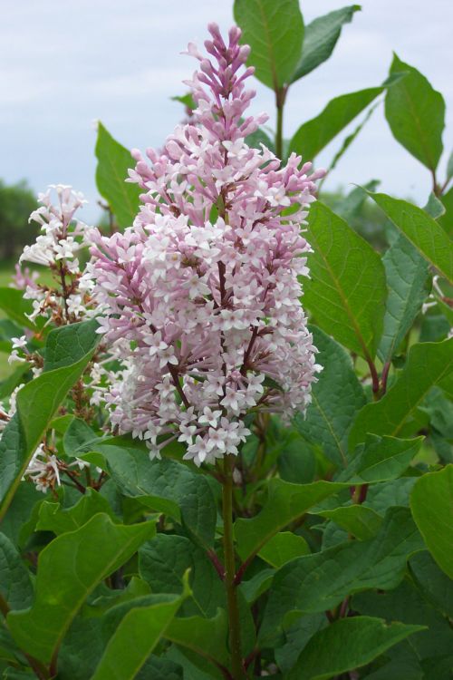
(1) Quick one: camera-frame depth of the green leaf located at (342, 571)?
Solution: 21.3 inches
